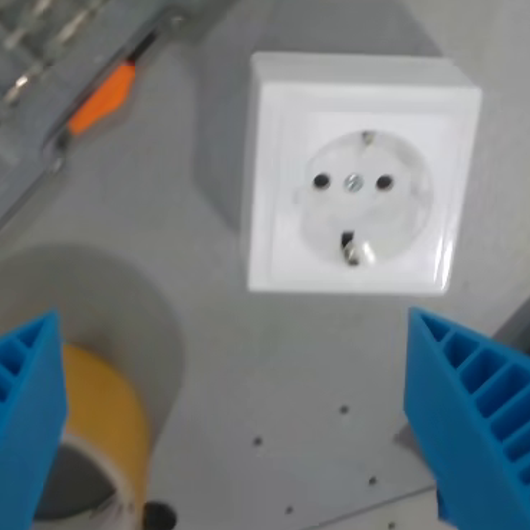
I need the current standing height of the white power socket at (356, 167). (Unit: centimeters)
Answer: 5.1
